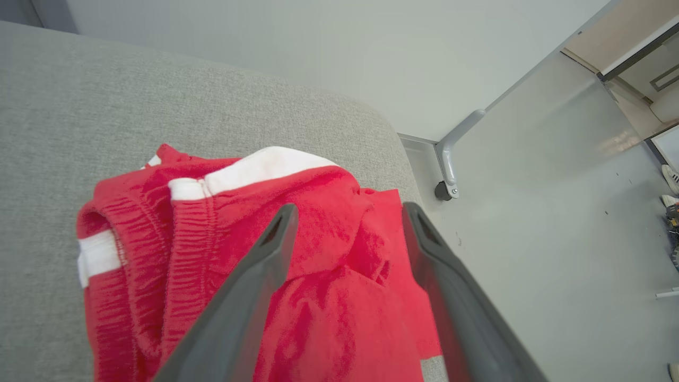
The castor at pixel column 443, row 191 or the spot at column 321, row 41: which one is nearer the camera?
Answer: The spot at column 321, row 41
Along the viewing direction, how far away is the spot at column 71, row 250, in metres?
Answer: About 0.148 m
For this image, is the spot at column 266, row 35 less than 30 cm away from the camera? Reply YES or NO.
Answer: NO
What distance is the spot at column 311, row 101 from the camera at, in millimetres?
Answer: About 314 mm
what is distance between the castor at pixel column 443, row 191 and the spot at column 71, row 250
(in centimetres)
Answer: About 87.0 cm
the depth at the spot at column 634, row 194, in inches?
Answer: About 70.9 in
